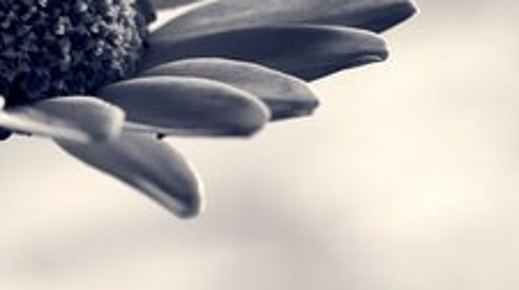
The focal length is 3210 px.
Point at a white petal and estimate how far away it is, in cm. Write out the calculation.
Position in the image: (296, 10)
Edges: (158, 28), (414, 3)
Span in pixels = √((414 − 158)² + (28 − 3)²) = 257 px
True span ≈ 1.3 cm
Distance from the camera = focal length × true span / span in pixels = 3210 × 1.3 / 257 = 16.2 cm
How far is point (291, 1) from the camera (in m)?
0.167
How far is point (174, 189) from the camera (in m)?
0.148
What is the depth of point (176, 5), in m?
0.173
